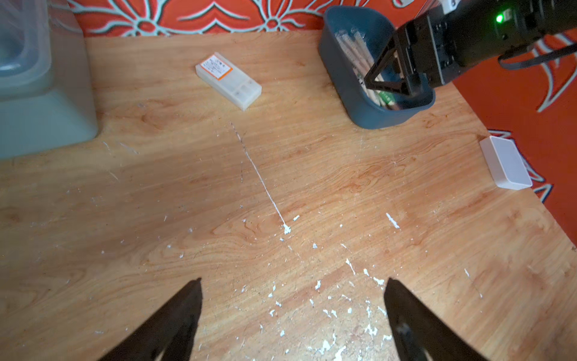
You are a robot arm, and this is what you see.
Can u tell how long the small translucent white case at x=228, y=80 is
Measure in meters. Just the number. 0.101
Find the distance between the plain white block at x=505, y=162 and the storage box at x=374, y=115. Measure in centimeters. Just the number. 32.5
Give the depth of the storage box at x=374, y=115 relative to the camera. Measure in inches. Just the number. 13.2
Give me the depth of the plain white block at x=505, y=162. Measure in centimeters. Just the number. 41.8
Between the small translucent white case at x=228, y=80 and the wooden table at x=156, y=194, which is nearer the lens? wooden table
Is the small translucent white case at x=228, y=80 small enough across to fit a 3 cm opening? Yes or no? No.
